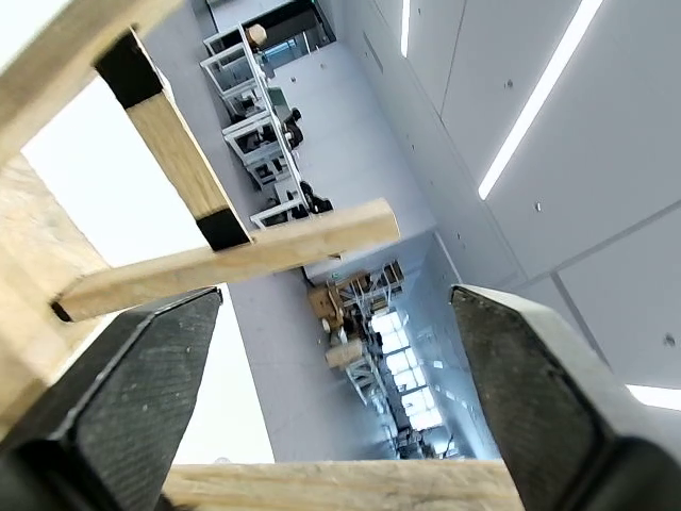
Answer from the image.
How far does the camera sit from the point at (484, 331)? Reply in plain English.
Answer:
It's roughly 8.1 centimeters from the lens.
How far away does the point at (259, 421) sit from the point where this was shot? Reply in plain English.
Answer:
Around 38.1 centimeters.
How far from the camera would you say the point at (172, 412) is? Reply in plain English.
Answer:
7.4 centimeters from the camera.
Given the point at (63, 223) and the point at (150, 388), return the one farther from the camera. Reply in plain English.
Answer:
The point at (63, 223) sits farther back.
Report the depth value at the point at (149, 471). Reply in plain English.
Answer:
6.6 centimeters or so.
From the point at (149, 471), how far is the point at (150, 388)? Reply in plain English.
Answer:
Roughly 1.7 centimeters.
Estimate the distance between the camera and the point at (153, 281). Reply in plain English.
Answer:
17.9 centimeters, roughly.
